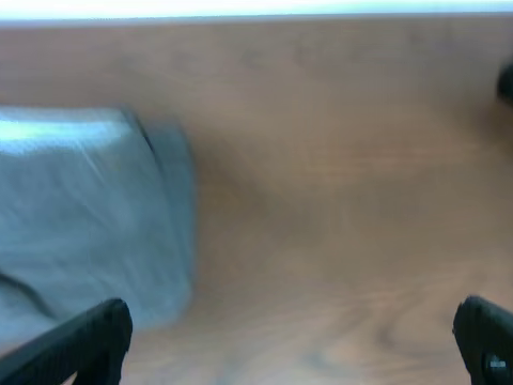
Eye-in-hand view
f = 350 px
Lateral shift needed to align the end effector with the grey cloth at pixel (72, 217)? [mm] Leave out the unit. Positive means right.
-249

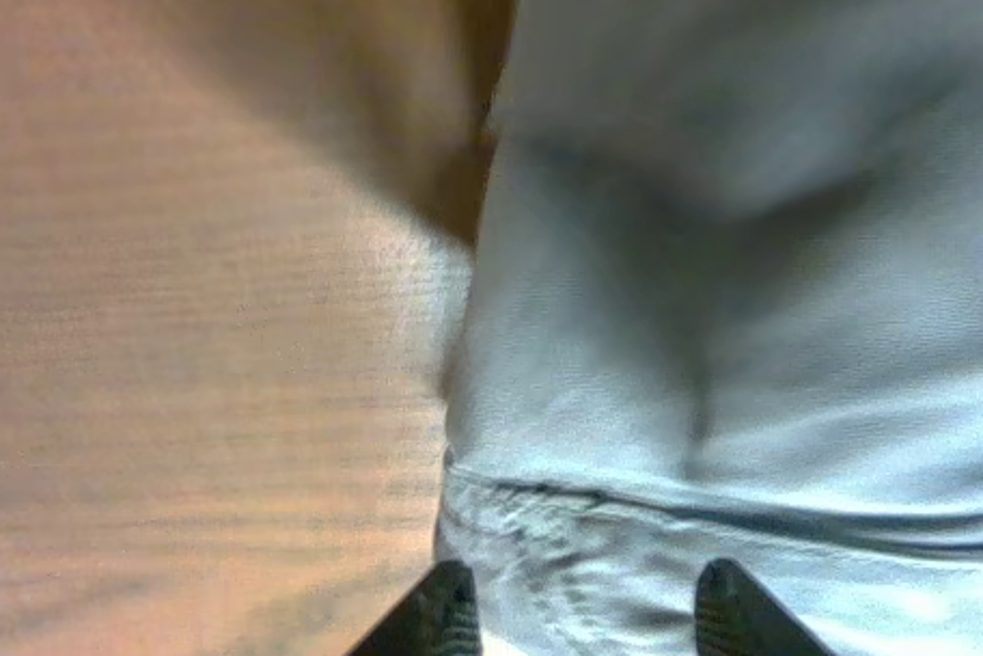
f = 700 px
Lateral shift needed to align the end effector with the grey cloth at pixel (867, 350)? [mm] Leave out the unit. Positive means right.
52

